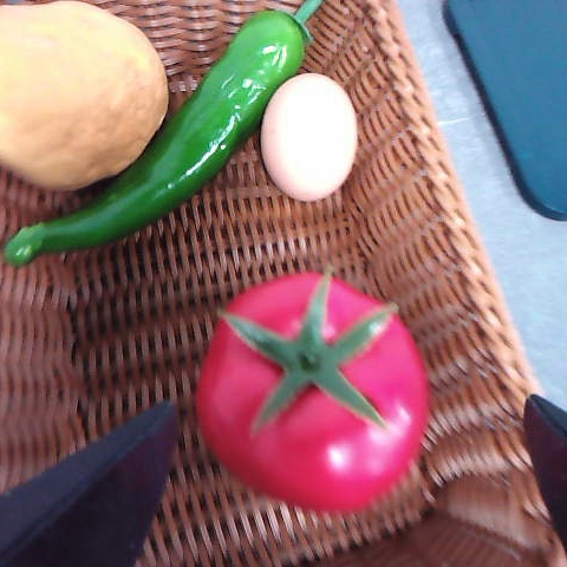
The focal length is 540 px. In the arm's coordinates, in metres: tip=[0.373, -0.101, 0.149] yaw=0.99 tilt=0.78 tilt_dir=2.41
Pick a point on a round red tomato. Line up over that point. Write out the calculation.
Round red tomato: pixel (311, 396)
Going straight down, the gripper lands at: (336, 439)
Offset right in the picture ≈ -0.007 m
Offset up in the picture ≈ 0.013 m
Picture right, in the arm's axes = (cos(yaw), sin(yaw)) = (cos(0.99), sin(0.99)) = (0.549, 0.836)
Picture up, in the arm's axes = (-sin(yaw), cos(yaw)) = (-0.836, 0.549)
Move = offset right · picture right + offset up · picture up = -0.007 · (0.549, 0.836) + 0.013 · (-0.836, 0.549) = (-0.015, 0.001) m
Target = tip + move = (0.373, -0.101) + (-0.015, 0.001) = (0.358, -0.100) m
Length of the move = √((-0.015)² + 0.001²) = 0.015 m
Lined up before moving (within 0.02 m)? 0.015 < 0.02, so yes
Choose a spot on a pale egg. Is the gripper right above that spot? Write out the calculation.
Pale egg: pixel (310, 135)
Going straight down, the gripper lands at: (336, 439)
Offset right in the picture ≈ -0.010 m
Offset up in the picture ≈ 0.131 m
Picture right, in the arm's axes = (cos(yaw), sin(yaw)) = (cos(0.99), sin(0.99)) = (0.549, 0.836)
Picture up, in the arm's axes = (-sin(yaw), cos(yaw)) = (-0.836, 0.549)
Move = offset right · picture right + offset up · picture up = -0.010 · (0.549, 0.836) + 0.131 · (-0.836, 0.549) = (-0.115, 0.064) m
Target = tip + move = (0.373, -0.101) + (-0.115, 0.064) = (0.258, -0.037) m
Length of the move = √((-0.115)² + 0.064²) = 0.132 m
Lined up (within 0.02 m)? 0.132 ≥ 0.02, so no
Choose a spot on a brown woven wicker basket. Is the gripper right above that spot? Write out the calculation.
Brown woven wicker basket: pixel (438, 253)
Going straight down, the gripper lands at: (336, 439)
Offset right in the picture ≈ 0.044 m
Offset up in the picture ≈ 0.077 m
Picture right, in the arm's axes = (cos(yaw), sin(yaw)) = (cos(0.99), sin(0.99)) = (0.549, 0.836)
Picture up, in the arm's axes = (-sin(yaw), cos(yaw)) = (-0.836, 0.549)
Move = offset right · picture right + offset up · picture up = 0.044 · (0.549, 0.836) + 0.077 · (-0.836, 0.549) = (-0.040, 0.079) m
Target = tip + move = (0.373, -0.101) + (-0.040, 0.079) = (0.333, -0.022) m
Length of the move = √((-0.040)² + 0.079²) = 0.089 m
Lined up (within 0.02 m)? 0.089 ≥ 0.02, so no
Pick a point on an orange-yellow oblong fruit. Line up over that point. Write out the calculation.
Orange-yellow oblong fruit: pixel (62, 89)
Going straight down, the gripper lands at: (336, 439)
Offset right in the picture ≈ -0.096 m
Offset up in the picture ≈ 0.115 m
Picture right, in the arm's axes = (cos(yaw), sin(yaw)) = (cos(0.99), sin(0.99)) = (0.549, 0.836)
Picture up, in the arm's axes = (-sin(yaw), cos(yaw)) = (-0.836, 0.549)
Move = offset right · picture right + offset up · picture up = -0.096 · (0.549, 0.836) + 0.115 · (-0.836, 0.549) = (-0.149, -0.017) m
Target = tip + move = (0.373, -0.101) + (-0.149, -0.017) = (0.224, -0.118) m
Length of the move = √((-0.149)² + (-0.017)²) = 0.150 m
Lined up before moving (within 0.02 m)? 0.150 ≥ 0.02, so no
